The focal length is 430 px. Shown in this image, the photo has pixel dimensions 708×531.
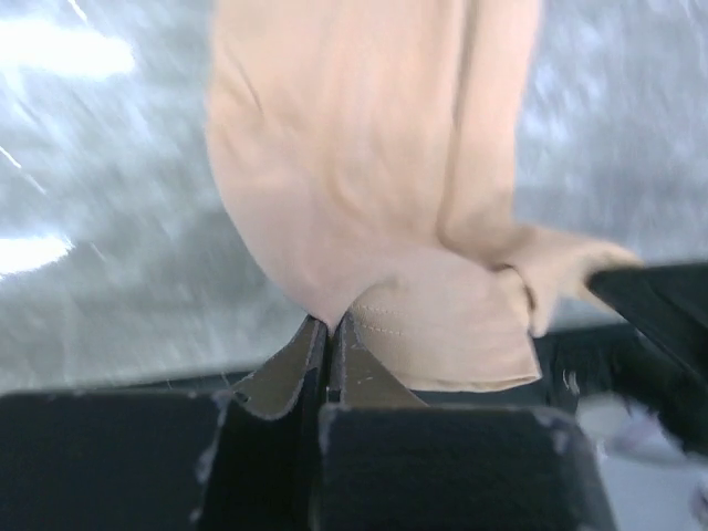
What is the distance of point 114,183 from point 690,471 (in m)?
0.749

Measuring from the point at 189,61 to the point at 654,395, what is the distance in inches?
18.11

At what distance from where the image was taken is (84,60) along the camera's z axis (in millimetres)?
215

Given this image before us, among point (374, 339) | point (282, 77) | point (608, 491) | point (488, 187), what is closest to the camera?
point (374, 339)

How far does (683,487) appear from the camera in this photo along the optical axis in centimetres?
57.6

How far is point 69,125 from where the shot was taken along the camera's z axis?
21.9 centimetres

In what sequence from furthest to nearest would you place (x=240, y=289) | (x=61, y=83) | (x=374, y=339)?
(x=240, y=289) > (x=61, y=83) > (x=374, y=339)

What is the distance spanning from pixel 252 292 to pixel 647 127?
37.5cm

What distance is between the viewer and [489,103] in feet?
1.005

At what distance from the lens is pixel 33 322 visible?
0.772ft

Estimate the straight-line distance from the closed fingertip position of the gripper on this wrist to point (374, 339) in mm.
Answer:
27

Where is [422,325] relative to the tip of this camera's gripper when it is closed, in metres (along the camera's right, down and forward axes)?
(0.035, 0.006, 0.032)

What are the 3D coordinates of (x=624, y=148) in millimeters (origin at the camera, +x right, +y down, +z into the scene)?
(241, -106, 380)

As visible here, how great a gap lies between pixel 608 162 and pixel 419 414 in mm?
421

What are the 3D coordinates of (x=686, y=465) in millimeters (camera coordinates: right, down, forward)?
(442, 261, 567)

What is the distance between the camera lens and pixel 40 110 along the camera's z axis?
0.213 metres

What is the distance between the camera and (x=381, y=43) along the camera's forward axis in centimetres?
26.9

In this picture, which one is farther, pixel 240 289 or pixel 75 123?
pixel 240 289

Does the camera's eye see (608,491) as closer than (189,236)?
No

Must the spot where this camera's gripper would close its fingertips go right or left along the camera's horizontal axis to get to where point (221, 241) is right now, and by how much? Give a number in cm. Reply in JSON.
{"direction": "left", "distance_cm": 7.4}

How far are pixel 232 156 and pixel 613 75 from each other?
31.8 cm

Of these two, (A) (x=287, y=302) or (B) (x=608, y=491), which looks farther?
(B) (x=608, y=491)

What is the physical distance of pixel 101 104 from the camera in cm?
22.3

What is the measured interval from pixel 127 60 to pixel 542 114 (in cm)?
28.9

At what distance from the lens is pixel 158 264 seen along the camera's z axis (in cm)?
25.3

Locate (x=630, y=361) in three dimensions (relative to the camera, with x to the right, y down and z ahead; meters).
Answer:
(0.272, 0.091, 0.420)

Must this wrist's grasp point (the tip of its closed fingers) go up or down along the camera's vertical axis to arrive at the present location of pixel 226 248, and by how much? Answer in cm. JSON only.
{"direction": "up", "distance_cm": 3.0}
